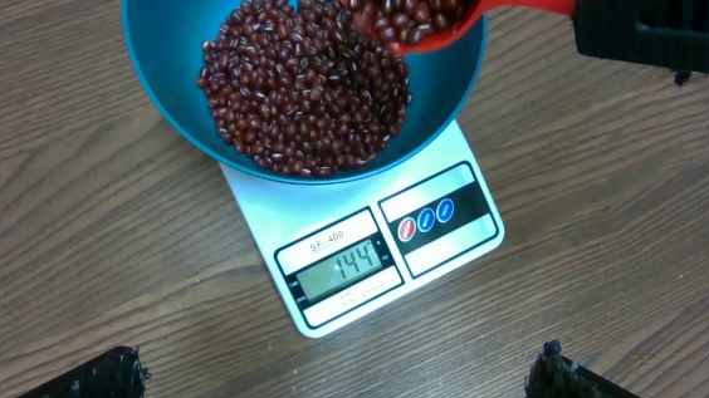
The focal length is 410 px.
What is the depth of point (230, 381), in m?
0.264
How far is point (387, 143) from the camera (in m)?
0.236
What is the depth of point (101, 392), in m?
0.081
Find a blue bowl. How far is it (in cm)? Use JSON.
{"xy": [169, 25], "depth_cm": 21.0}
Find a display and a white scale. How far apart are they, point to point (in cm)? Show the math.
Display: pixel (345, 268), depth ≈ 26.1 cm
White scale: pixel (358, 239), depth ≈ 26.0 cm
Gap across the image ≈ 2.0 cm
Depth gap = 26.1 - 26.0 = 0.1 cm
Total distance = √(gap across the image² + depth gap²) = √(2.0² + 0.1²) = 2.0 cm
